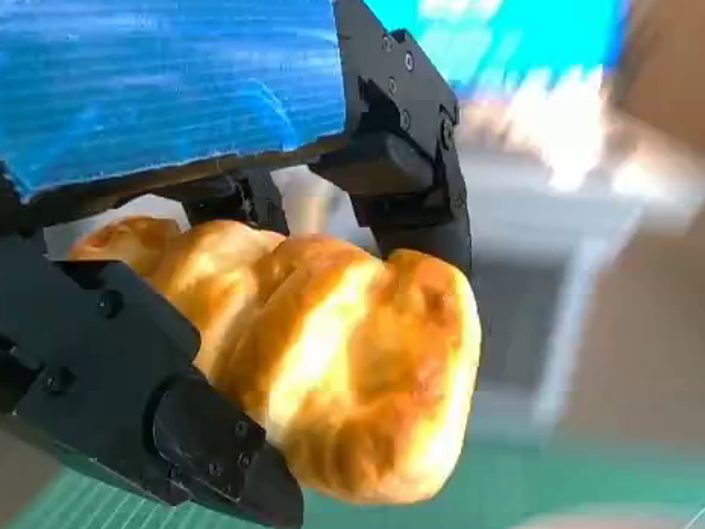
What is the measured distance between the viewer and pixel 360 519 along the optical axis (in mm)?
342

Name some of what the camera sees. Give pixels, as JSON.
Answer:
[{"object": "roll", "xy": [317, 353]}]

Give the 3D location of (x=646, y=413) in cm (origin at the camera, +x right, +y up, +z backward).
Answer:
(80.2, -40.5, -163.3)

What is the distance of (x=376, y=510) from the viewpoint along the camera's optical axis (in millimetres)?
349

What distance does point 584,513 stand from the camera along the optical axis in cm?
36.5

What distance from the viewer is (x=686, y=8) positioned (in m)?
3.08

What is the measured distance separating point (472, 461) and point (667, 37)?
11.460 ft

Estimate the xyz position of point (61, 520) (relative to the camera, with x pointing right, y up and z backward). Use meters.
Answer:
(-0.157, -0.138, -0.319)

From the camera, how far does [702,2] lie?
3.02m

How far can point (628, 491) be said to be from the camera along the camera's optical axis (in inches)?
15.25

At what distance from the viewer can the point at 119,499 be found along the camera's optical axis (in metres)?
0.34

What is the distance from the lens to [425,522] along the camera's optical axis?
34.5 cm
